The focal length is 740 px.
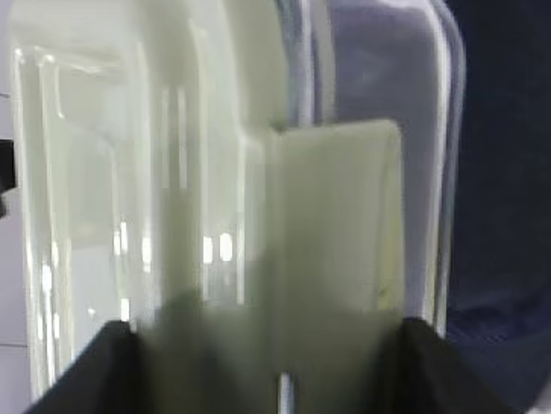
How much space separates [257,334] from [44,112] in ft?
0.245

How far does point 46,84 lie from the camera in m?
0.140

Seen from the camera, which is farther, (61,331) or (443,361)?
(61,331)

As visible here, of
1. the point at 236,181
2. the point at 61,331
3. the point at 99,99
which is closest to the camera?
the point at 236,181

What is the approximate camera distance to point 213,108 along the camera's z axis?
9.1 centimetres

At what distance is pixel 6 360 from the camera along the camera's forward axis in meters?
1.141

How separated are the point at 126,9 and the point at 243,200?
32 millimetres

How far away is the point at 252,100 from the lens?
8.7 centimetres

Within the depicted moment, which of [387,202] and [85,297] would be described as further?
[85,297]

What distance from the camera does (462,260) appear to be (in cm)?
27.0

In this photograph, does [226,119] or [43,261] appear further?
[43,261]

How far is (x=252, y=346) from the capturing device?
9.2 cm

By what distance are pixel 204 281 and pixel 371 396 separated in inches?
1.13

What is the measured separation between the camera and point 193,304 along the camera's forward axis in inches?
3.86

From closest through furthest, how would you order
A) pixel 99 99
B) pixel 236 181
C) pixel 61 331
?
pixel 236 181 < pixel 99 99 < pixel 61 331

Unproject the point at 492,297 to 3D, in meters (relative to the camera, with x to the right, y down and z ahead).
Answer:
(0.085, 0.036, 0.294)

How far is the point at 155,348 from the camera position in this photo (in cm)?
10.3

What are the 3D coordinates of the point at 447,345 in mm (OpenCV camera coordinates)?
(24, 19, 104)

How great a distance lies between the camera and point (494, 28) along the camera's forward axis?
0.794ft

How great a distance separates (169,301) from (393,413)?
3.5 centimetres

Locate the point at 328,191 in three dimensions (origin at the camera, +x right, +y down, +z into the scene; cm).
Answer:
(0.7, -0.2, 9.1)
